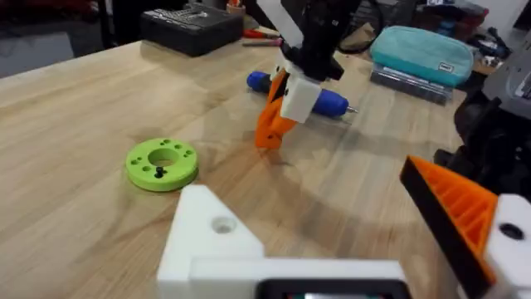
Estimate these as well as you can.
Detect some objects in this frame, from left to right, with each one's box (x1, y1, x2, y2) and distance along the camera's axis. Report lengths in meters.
green plastic ring: [125, 139, 197, 192]; 0.402 m
black plastic case: [141, 3, 243, 56]; 0.682 m
red pliers: [243, 29, 280, 39]; 0.879 m
blue screwdriver: [247, 71, 358, 118]; 0.563 m

